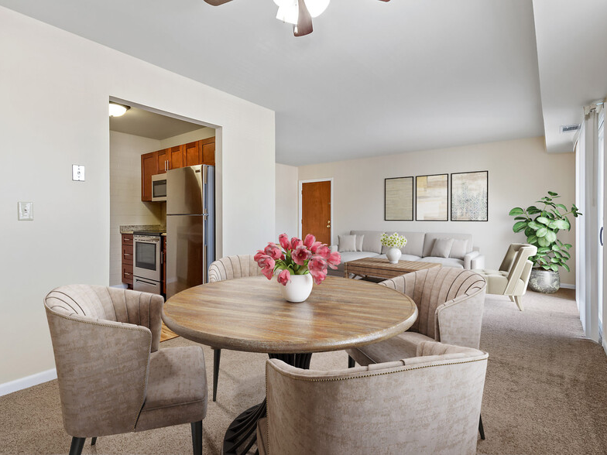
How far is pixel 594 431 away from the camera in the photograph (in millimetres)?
1809

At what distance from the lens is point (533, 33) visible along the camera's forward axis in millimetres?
2383

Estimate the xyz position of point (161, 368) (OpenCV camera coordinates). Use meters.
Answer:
(-0.60, 0.59, 1.42)

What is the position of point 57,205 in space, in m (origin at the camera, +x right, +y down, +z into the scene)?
(-1.69, -0.15, 2.31)

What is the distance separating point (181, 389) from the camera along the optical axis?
1288 mm

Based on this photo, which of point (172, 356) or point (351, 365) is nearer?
point (172, 356)

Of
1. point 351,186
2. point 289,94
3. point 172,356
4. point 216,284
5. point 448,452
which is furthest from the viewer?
point 351,186

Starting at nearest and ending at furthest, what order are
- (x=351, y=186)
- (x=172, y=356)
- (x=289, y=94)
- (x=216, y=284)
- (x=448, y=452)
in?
1. (x=448, y=452)
2. (x=172, y=356)
3. (x=216, y=284)
4. (x=289, y=94)
5. (x=351, y=186)

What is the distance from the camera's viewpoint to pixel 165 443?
5.38 feet

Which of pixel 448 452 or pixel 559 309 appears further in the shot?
pixel 559 309

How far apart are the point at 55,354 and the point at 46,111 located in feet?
6.10

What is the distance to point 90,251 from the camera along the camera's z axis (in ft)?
8.19

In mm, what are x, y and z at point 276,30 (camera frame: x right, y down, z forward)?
(-192, -1365, 2367)

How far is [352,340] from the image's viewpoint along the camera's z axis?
3.56 ft

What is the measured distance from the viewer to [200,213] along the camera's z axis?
3.50 meters

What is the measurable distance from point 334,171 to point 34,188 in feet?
20.3

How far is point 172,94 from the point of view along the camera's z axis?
3.01 meters

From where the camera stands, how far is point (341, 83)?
328cm

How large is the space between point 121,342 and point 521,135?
6089 mm

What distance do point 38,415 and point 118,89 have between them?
2.25m

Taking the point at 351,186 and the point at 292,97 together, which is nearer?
the point at 292,97

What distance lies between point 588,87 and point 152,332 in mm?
3521

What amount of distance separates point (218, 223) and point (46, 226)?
1.52 meters
